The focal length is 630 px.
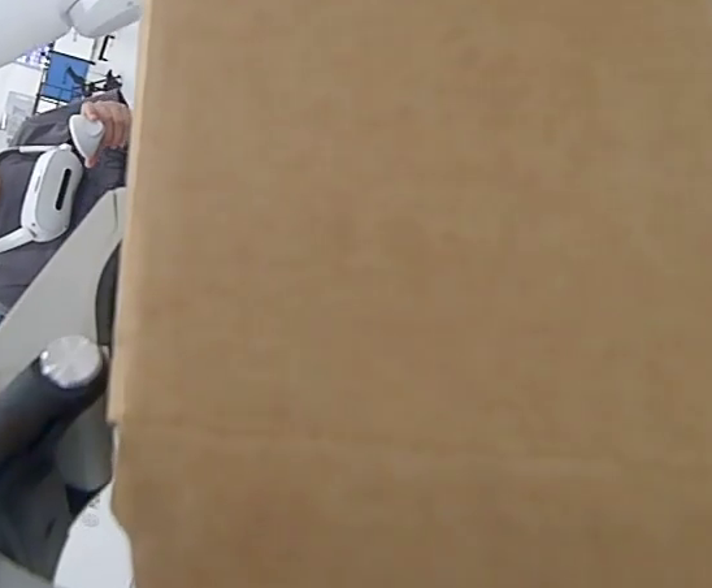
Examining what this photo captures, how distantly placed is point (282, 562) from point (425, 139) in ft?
0.148

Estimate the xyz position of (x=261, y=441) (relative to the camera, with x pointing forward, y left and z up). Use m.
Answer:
(0.057, 0.008, -0.013)

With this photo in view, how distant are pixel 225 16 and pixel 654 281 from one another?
0.056 meters

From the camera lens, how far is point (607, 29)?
3.34 inches

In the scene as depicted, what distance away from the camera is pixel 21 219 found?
2.971 feet

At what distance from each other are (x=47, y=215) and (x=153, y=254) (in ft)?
3.206

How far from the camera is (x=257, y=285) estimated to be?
0.061 m

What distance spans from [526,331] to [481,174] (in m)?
0.017

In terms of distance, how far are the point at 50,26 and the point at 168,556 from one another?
0.438m

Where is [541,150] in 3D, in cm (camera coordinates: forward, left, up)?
(7.6, -2.1, 1.7)

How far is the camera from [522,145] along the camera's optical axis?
76mm

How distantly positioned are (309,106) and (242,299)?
0.080 ft

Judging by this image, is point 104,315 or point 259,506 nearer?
point 259,506

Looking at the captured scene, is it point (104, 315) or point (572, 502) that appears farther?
point (104, 315)

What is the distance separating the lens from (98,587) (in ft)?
1.283

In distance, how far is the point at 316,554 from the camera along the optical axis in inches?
2.22

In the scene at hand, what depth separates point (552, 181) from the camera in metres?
0.075

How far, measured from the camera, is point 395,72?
74 mm

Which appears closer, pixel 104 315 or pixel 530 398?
pixel 530 398

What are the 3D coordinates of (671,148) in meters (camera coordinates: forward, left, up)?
(0.080, -0.036, 0.017)

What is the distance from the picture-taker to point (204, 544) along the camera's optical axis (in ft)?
0.176
